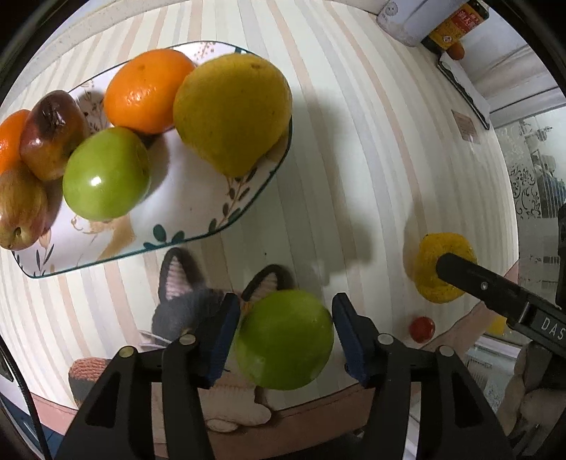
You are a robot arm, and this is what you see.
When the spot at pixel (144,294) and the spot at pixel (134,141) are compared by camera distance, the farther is the spot at pixel (144,294).
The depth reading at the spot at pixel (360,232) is 6.3 inches.
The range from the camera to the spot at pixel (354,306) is 6.2 inches.
